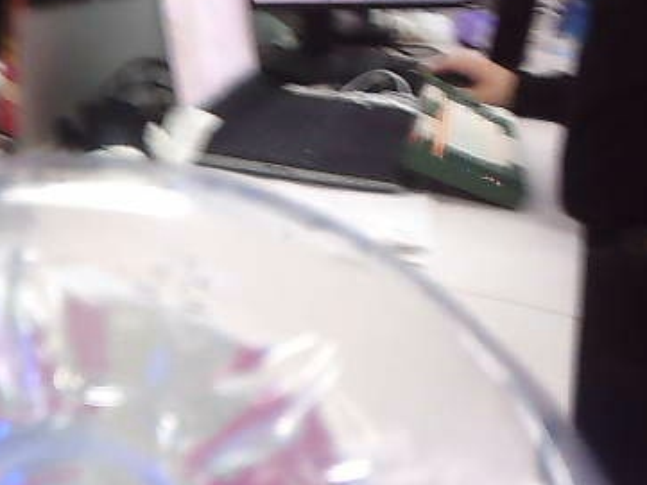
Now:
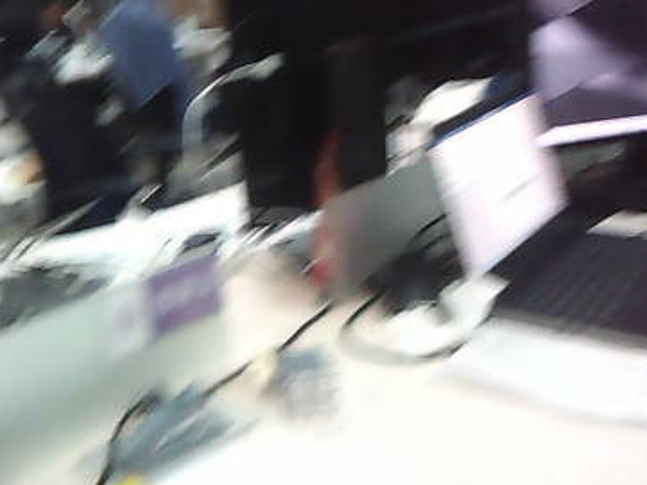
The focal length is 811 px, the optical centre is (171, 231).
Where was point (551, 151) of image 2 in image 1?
[250, 5]
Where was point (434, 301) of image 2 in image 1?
[135, 143]
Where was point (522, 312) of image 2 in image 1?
[224, 157]
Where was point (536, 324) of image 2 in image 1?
[246, 166]
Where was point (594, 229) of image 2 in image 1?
[286, 91]
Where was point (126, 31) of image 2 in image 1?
out of view
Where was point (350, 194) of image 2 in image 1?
[43, 15]
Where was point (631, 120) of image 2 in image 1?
out of view
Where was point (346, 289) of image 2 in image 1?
[32, 130]
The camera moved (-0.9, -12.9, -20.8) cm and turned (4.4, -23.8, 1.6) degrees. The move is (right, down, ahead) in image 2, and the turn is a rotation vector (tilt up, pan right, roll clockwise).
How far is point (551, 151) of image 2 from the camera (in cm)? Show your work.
In image 1: (250, 5)
Lens distortion: small
Corrected for the turn = (250, 5) rotated by (-4.4, 23.8, -1.6) degrees = (615, 38)
Shift in y = 38 - 151 = -113 px
Pixels from centre = 38 - 231 = -193 px
Depth = (focal length * move down - pixels from centre * move ahead) / shift = (811 * (-12.9) - (-193) * (-20.8)) / (-113) = (-10461.9 - 4014.4) / (-113) = -14476.3 / (-113) = 128.1 cm
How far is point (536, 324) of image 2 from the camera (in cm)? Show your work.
In image 1: (246, 166)
Lens distortion: small
Corrected for the turn = (246, 166) rotated by (-4.4, 23.8, -1.6) degrees = (620, 217)
Shift in y = 217 - 324 = -107 px
Pixels from centre = 217 - 231 = -14 px
Depth = (focal length * move down - pixels from centre * move ahead) / shift = (811 * (-12.9) - (-14) * (-20.8)) / (-107) = (-10461.9 - 291.2) / (-107) = -10753.1 / (-107) = 100.5 cm
